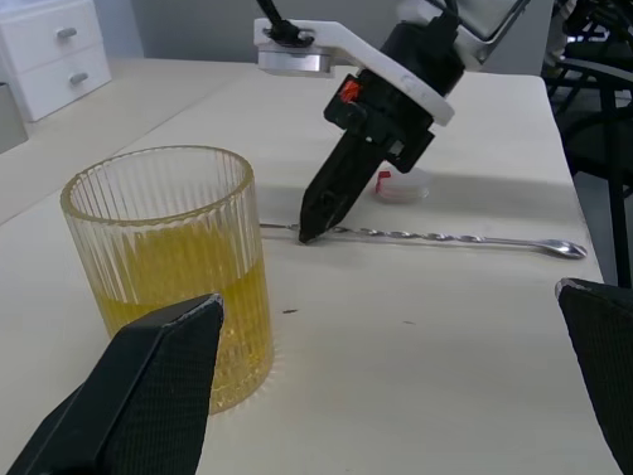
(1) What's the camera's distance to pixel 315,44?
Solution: Approx. 10.2 inches
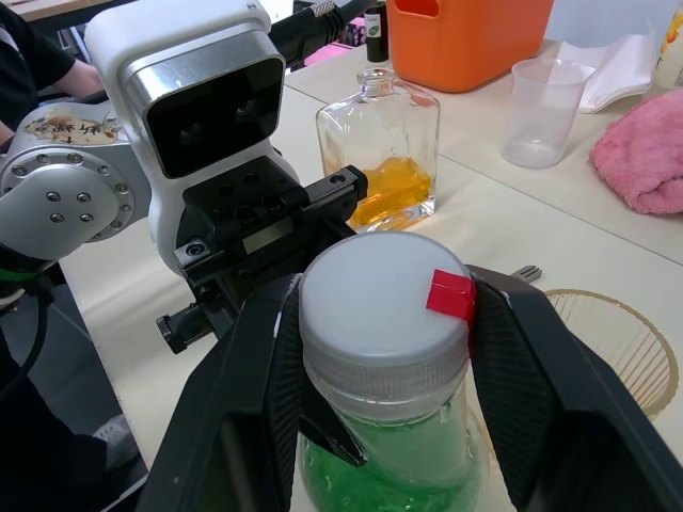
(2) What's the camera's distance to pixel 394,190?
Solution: Approx. 14.6 inches
